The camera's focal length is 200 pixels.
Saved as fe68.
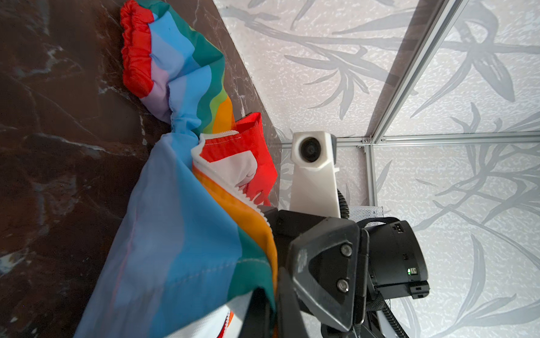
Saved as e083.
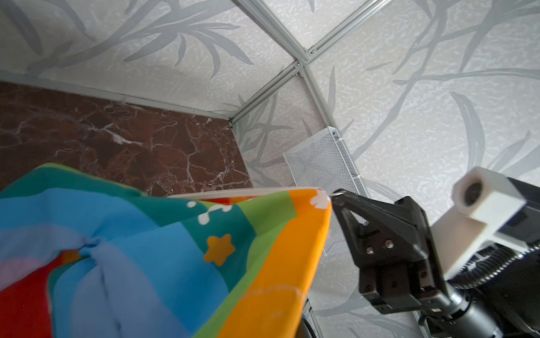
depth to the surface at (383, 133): 64.9 centimetres.
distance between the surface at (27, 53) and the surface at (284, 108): 67.5 centimetres.
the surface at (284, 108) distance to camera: 81.3 centimetres.
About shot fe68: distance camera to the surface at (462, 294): 68.7 centimetres.
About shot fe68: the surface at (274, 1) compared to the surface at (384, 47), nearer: The surface at (274, 1).
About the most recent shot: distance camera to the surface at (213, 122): 78.3 centimetres.
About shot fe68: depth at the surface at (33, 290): 13.0 centimetres.
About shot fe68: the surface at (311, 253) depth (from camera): 11.1 centimetres.
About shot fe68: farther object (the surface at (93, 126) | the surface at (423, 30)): The surface at (423, 30).
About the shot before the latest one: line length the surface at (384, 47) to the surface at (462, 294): 77.8 centimetres.
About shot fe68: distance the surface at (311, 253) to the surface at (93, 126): 18.7 centimetres.
